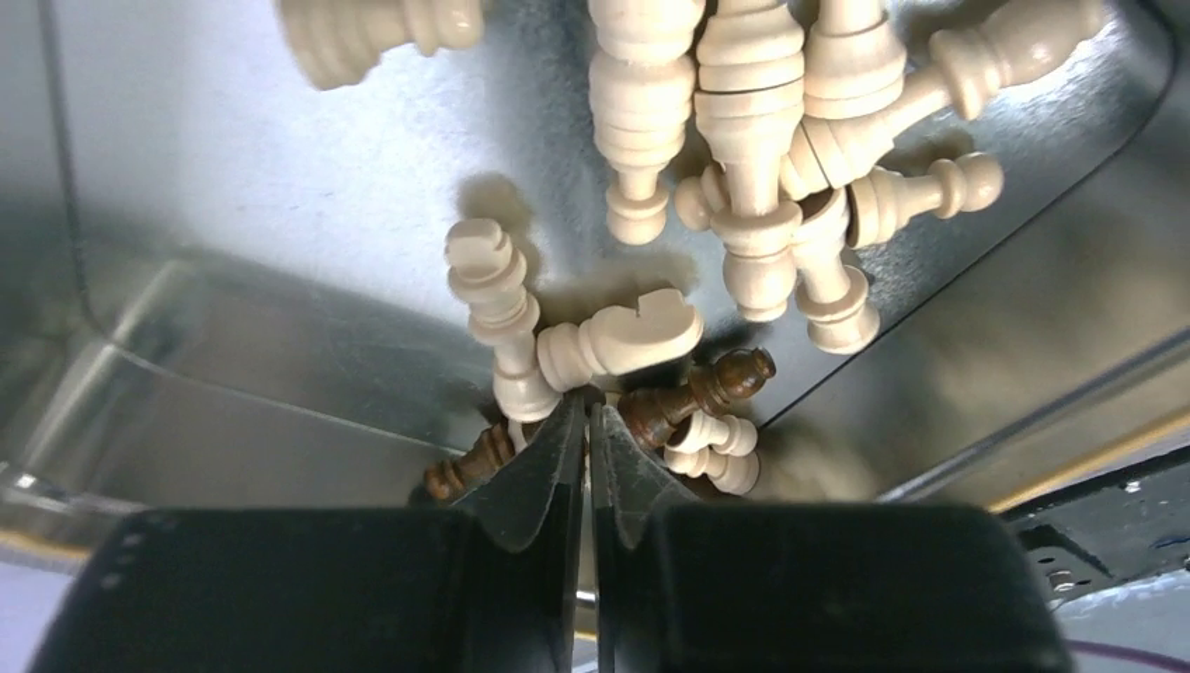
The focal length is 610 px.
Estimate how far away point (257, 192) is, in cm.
12.4
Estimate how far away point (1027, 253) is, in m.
0.13
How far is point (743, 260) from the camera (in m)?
0.11
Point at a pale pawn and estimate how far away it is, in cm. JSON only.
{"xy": [960, 188], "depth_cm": 11.0}
